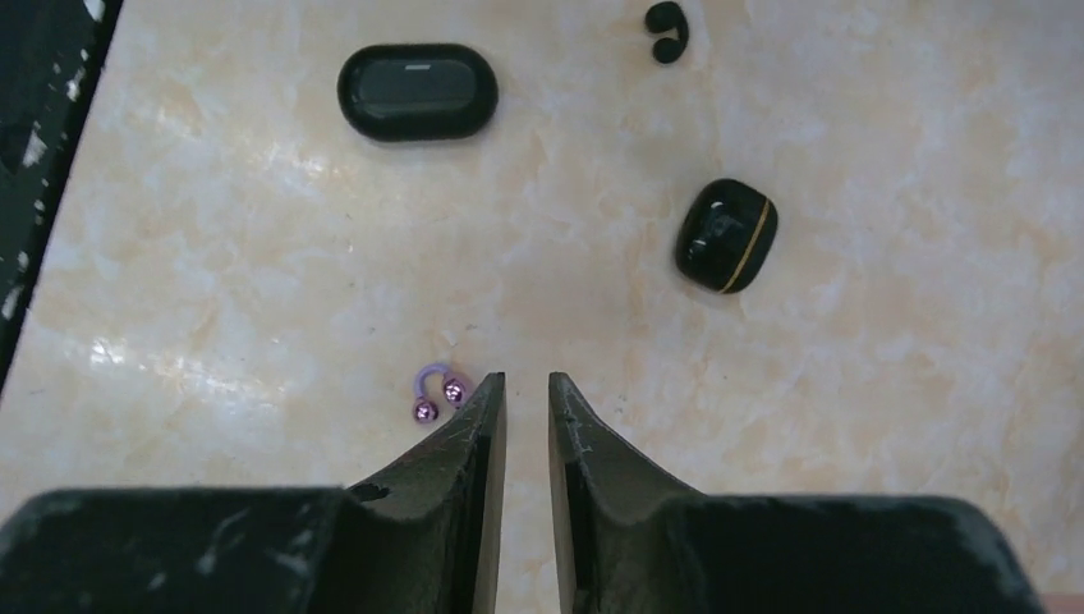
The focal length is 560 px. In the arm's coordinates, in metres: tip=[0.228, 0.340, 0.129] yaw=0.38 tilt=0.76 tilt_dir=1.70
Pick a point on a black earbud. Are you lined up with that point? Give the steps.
Black earbud: at (671, 45)
Spot straight below the gripper: (474, 319)
Gap right in the image ≈ 0.093 m
Gap up in the image ≈ 0.131 m
Image right, in the arm's axes = (cos(yaw), sin(yaw)) = (cos(0.38), sin(0.38)) = (0.929, 0.371)
Image up, in the arm's axes = (-sin(yaw), cos(yaw)) = (-0.371, 0.929)
Move = gap right · image right + gap up · image up = 0.093 · (0.929, 0.371) + 0.131 · (-0.371, 0.929) = (0.038, 0.156) m
New position = tip + move = (0.228, 0.340) + (0.038, 0.156) = (0.266, 0.496) m
Distance to move = √(0.038² + 0.156²) = 0.161 m
Lined up (within 0.02 m)? 0.161 ≥ 0.02, so no
